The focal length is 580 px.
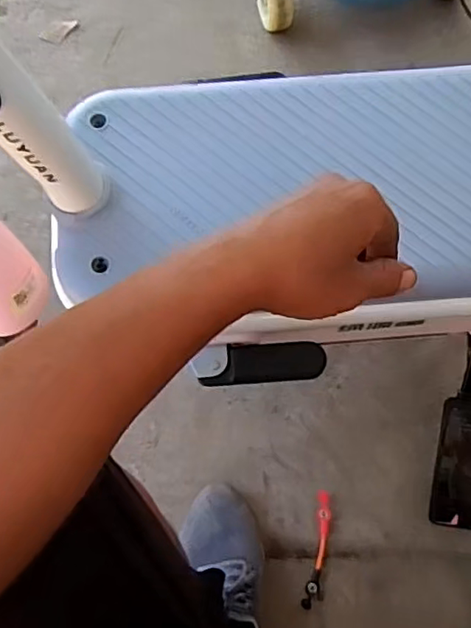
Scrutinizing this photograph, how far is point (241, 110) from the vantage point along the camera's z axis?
0.58 m

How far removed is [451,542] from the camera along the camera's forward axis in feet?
2.36

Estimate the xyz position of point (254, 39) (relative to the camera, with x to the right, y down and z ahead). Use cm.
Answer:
(3.7, -51.9, 110.7)

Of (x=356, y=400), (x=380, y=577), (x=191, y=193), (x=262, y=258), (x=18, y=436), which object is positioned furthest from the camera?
(x=356, y=400)

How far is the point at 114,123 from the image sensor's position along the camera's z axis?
574 mm

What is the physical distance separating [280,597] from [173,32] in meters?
1.11

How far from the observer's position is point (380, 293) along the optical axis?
34.9cm

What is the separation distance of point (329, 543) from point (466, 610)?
17.9cm

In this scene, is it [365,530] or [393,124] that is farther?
[365,530]

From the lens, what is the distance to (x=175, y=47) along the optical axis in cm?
125.8

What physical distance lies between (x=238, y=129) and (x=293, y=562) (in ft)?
1.70

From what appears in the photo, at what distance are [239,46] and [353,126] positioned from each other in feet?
2.01

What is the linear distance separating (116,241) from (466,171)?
0.35 m

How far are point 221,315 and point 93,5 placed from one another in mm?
1085

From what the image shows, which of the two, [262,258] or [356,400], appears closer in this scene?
[262,258]

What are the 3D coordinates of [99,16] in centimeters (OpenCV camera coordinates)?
(-26.7, -58.6, 116.6)

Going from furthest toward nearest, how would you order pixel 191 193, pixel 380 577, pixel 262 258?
pixel 380 577, pixel 191 193, pixel 262 258

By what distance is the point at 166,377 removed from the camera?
0.30 metres

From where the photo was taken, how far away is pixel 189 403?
0.84 m

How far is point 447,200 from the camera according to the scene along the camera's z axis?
56.5 centimetres

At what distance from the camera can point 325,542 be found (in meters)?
0.72

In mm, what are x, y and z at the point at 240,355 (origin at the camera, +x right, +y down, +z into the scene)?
(5, 42, 587)

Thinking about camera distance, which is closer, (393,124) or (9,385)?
(9,385)
